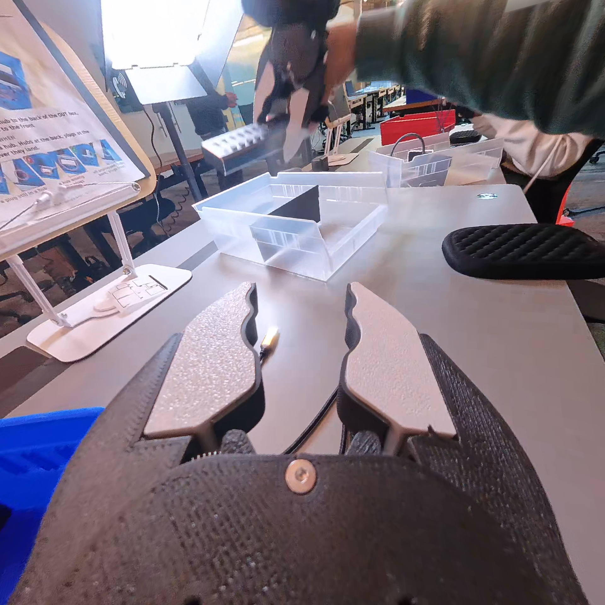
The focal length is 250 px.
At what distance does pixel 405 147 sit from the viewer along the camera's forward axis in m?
0.804

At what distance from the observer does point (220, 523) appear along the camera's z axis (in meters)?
0.044

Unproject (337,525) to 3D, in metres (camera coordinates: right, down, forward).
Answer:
(0.006, 0.038, 0.043)

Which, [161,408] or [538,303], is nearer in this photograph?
[161,408]

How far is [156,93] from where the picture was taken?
58.3 cm

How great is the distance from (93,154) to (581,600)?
0.532m

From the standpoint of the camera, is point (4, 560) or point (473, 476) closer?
point (473, 476)

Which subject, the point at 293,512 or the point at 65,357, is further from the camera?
the point at 65,357

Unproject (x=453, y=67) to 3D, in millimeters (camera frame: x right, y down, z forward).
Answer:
(162, -252, 272)

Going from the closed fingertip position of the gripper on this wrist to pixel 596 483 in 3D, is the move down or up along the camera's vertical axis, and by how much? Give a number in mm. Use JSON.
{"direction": "down", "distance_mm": 128}

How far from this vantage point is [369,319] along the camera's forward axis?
98 millimetres

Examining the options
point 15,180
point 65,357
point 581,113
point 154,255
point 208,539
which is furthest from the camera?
point 154,255

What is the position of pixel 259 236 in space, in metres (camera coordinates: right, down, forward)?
(-0.070, -0.107, 0.412)

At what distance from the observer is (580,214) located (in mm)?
1873

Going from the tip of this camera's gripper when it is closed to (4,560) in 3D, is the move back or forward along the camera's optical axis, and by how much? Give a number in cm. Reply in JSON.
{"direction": "forward", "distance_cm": 3.9}

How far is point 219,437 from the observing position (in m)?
0.066

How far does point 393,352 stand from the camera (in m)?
0.085

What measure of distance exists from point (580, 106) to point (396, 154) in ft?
2.084

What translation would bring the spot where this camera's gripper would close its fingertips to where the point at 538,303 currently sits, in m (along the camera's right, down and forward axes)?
(0.271, 0.011, 0.147)

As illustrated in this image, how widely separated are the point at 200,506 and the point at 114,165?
1.604 feet

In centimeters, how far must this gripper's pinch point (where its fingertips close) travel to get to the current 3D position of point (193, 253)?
48.3

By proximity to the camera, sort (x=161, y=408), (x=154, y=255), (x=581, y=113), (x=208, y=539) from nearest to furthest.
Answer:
(x=208, y=539), (x=161, y=408), (x=581, y=113), (x=154, y=255)

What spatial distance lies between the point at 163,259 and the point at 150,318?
21.1 cm

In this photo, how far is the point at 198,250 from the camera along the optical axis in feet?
1.833

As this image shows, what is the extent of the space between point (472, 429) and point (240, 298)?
0.090m

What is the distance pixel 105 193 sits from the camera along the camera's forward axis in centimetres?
35.4

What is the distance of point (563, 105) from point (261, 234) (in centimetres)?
37.3
